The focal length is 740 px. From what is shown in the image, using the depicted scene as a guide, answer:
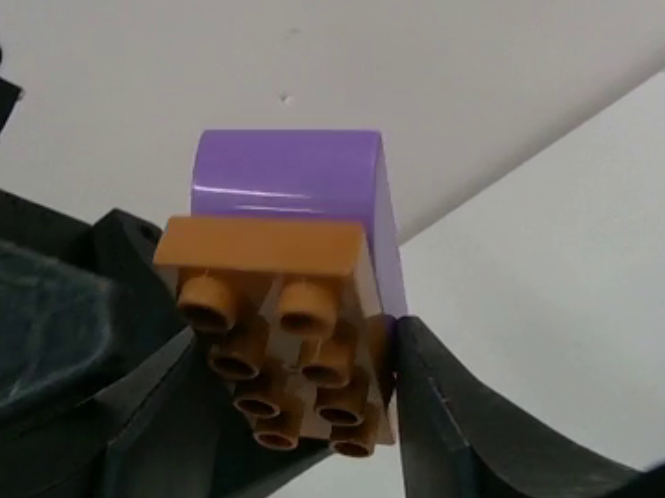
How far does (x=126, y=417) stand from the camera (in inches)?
3.67

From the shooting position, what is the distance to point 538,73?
2.050 feet

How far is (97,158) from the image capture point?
548 millimetres

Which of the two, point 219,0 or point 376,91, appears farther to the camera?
point 376,91

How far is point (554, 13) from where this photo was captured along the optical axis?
0.606 metres

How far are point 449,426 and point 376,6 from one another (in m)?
0.516

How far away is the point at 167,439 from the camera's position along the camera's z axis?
95 mm

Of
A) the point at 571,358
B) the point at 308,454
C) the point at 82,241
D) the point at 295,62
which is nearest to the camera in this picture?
the point at 308,454

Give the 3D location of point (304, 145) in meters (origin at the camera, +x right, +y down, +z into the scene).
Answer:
(-0.005, -0.017, 0.121)

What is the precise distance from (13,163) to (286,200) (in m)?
0.477

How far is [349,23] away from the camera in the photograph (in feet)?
1.833

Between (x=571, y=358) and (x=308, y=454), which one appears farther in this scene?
(x=571, y=358)

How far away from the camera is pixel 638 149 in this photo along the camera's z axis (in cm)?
57.7

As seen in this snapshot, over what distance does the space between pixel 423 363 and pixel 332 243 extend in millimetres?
23

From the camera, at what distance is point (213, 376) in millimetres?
127

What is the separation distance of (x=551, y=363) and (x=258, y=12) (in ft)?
1.054

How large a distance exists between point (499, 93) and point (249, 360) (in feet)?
1.796

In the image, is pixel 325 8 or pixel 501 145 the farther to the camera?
pixel 501 145

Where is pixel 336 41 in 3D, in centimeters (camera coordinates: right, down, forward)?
(0.3, -16.0, 56.2)

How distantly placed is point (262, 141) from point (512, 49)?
0.533 meters

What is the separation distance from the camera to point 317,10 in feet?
1.795

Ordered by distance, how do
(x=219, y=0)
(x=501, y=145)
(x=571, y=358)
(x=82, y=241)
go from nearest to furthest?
(x=82, y=241) → (x=571, y=358) → (x=219, y=0) → (x=501, y=145)

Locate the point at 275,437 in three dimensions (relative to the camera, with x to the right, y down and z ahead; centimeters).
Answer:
(-1.2, 3.9, 15.1)
